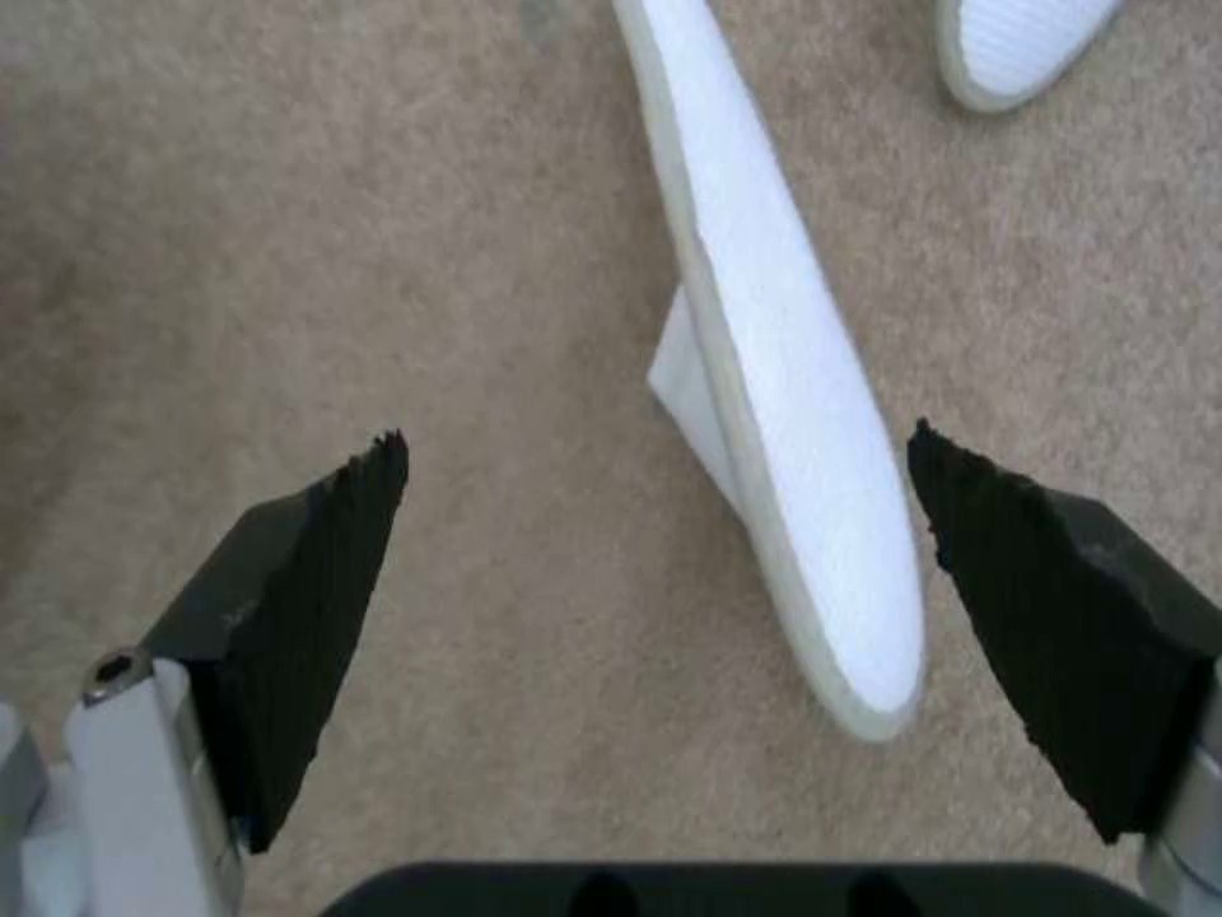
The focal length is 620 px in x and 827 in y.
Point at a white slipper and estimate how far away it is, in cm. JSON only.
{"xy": [758, 373], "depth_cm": 20.9}
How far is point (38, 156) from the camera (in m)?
0.269
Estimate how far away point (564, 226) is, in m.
0.277
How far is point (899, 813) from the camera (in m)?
0.244
